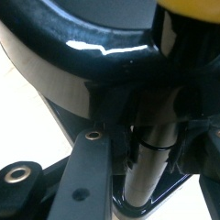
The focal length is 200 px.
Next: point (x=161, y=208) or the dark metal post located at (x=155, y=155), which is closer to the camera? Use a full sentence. Of point (x=161, y=208) and the dark metal post located at (x=155, y=155), the camera is closer to the dark metal post located at (x=155, y=155).
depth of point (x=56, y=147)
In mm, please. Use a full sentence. Looking through the camera, point (x=56, y=147) is about 148 mm away.
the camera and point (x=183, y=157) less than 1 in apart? No.
